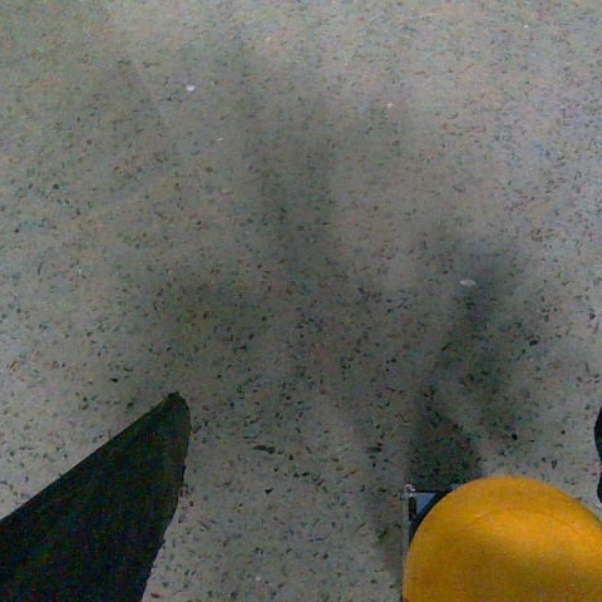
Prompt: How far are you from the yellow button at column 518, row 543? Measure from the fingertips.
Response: 36 millimeters

